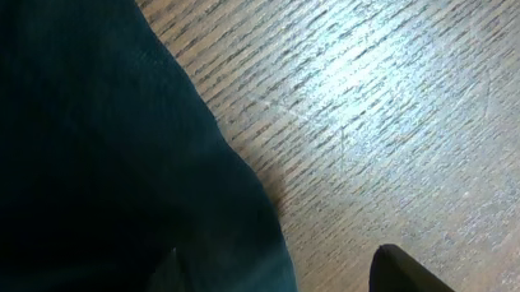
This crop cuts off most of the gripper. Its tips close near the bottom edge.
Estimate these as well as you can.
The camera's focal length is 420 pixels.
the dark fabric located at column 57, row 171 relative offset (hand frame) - Left: 40 mm, up: 33 mm and back: 6 mm
